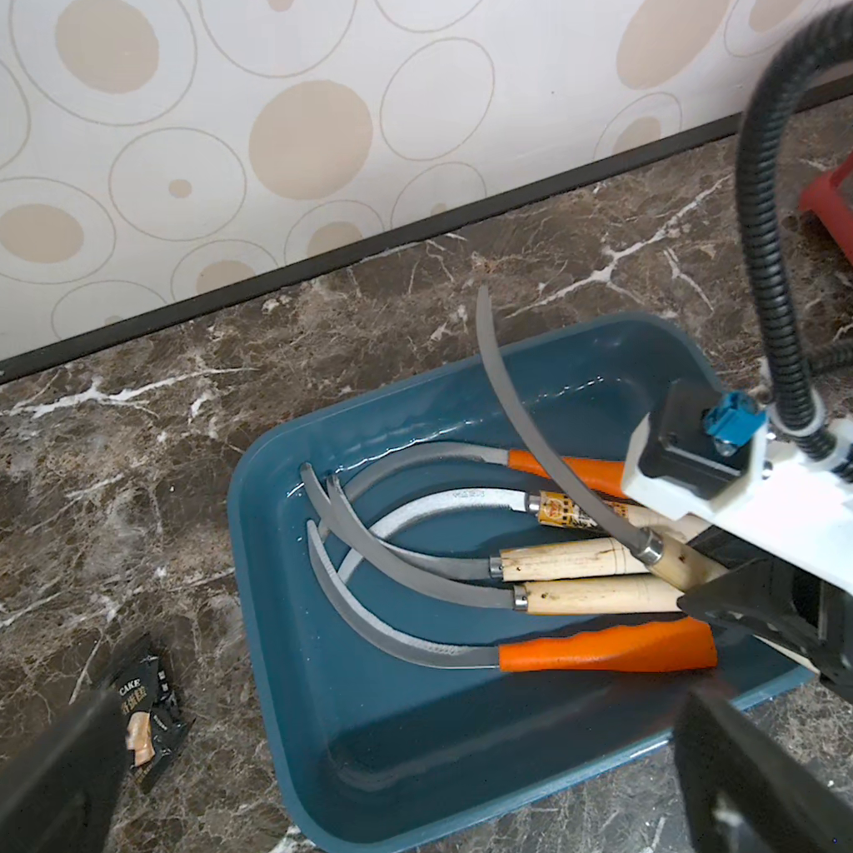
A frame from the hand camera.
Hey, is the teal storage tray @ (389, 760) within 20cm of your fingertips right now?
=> No
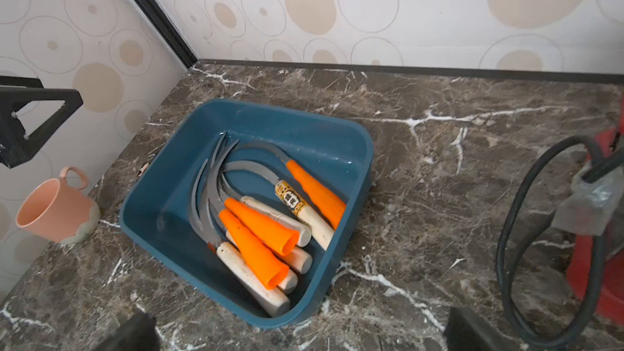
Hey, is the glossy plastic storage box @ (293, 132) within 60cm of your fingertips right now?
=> Yes
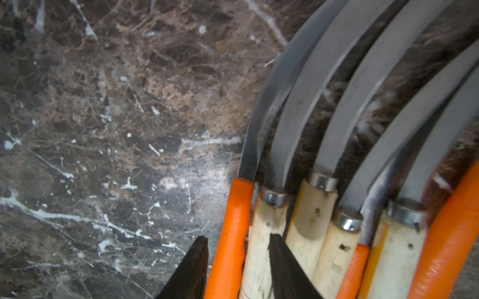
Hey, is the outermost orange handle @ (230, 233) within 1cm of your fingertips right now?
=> No
